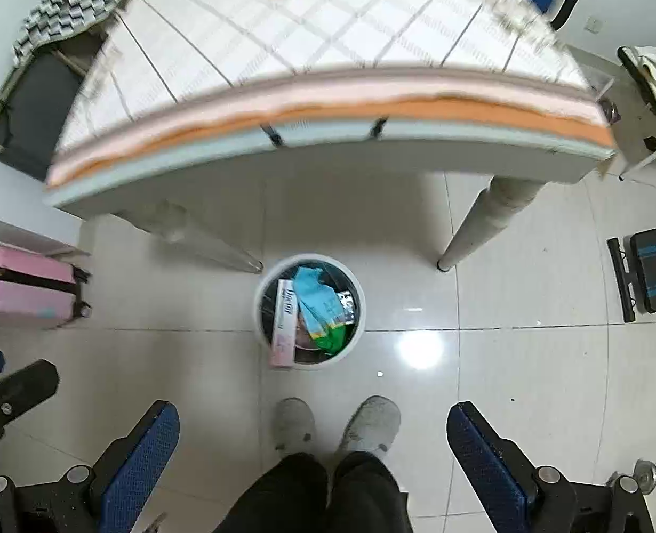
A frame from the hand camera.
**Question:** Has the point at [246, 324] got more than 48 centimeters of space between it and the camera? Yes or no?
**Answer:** yes

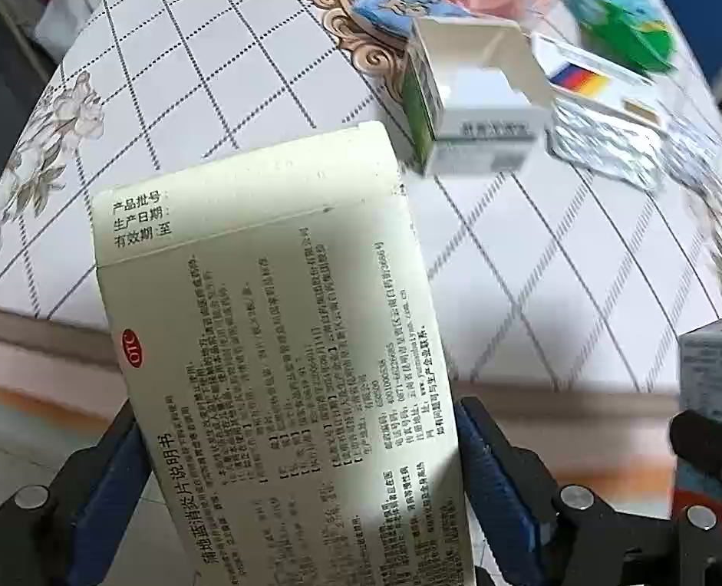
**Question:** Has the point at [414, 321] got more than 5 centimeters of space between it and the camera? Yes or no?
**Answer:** yes

